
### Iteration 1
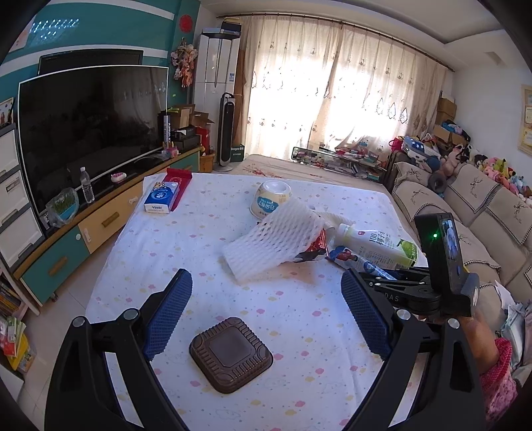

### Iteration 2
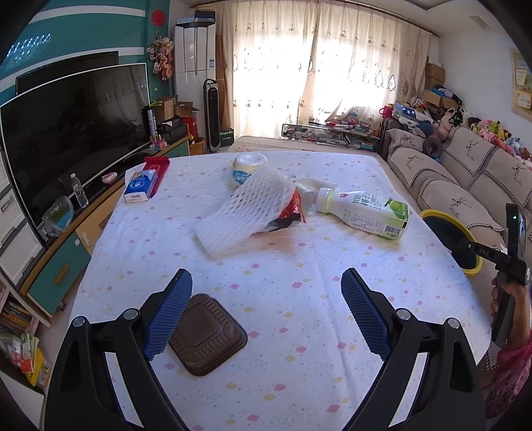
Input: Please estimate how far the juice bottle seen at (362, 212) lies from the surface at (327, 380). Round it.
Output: Somewhere around 0.2 m.
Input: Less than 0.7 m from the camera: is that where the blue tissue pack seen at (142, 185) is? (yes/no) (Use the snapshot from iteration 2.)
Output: Yes.
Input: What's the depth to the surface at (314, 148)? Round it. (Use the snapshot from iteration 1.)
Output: Depth: 2.7 m.
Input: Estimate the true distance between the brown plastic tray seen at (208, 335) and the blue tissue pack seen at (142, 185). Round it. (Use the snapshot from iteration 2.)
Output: Best guess: 0.3 m.
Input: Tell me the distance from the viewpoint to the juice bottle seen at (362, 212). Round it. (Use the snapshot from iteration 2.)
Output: I'd estimate 0.3 m.
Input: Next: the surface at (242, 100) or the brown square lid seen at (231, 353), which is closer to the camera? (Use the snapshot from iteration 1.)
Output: The brown square lid seen at (231, 353) is in front.
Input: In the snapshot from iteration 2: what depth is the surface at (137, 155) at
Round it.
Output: It's roughly 1.5 m from the lens.
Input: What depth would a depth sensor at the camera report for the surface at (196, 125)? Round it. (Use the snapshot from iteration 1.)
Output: Its depth is about 2.0 m.
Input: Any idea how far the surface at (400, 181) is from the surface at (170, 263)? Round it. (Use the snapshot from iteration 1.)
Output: About 2.3 m.
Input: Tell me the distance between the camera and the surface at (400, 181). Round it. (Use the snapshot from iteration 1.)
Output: It's roughly 1.8 m from the lens.
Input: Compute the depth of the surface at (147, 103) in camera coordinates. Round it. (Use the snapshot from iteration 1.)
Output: Maybe 1.4 m.
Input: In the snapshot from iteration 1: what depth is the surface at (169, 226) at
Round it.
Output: Roughly 0.3 m from the viewpoint.
